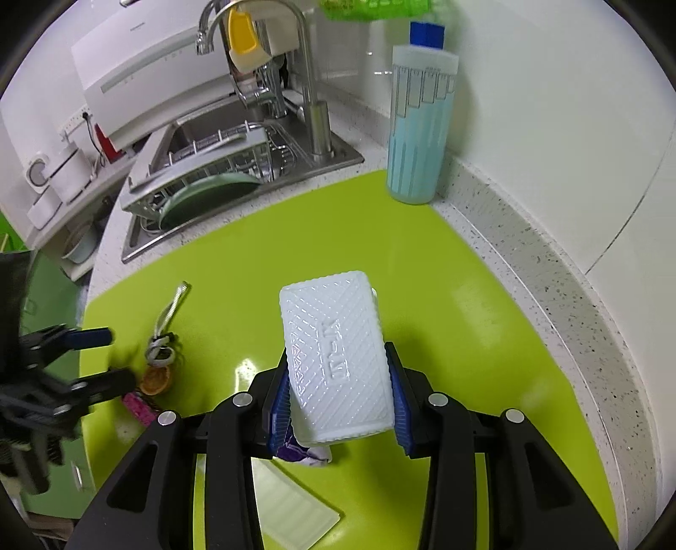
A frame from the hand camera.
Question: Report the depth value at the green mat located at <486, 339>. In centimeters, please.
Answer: Around 19.7 cm.

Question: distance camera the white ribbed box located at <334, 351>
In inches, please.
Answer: Around 3.8 in.

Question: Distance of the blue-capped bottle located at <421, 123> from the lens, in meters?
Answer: Around 0.203 m.

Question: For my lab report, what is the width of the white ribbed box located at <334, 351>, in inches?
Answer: Around 1.5 in.

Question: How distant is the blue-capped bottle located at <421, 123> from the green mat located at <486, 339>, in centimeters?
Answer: Around 20.7 cm.

